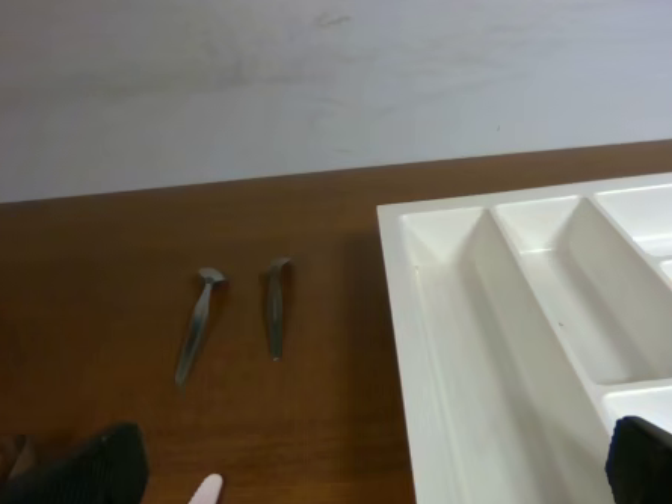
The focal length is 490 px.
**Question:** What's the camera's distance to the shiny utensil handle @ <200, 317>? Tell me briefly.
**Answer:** The depth at the shiny utensil handle @ <200, 317> is 15.6 inches.

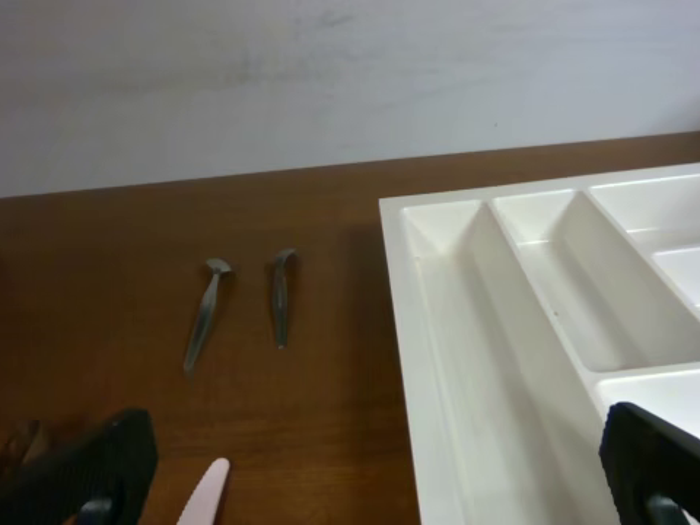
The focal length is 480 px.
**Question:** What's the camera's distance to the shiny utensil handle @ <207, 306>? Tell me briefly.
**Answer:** The depth at the shiny utensil handle @ <207, 306> is 15.5 inches.

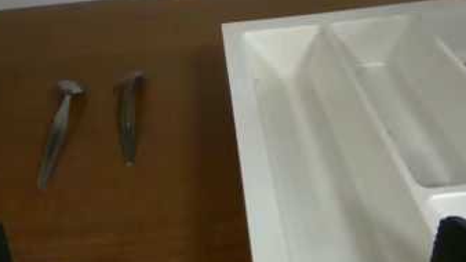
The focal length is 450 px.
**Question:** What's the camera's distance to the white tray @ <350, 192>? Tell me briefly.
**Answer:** The depth at the white tray @ <350, 192> is 12.5 inches.

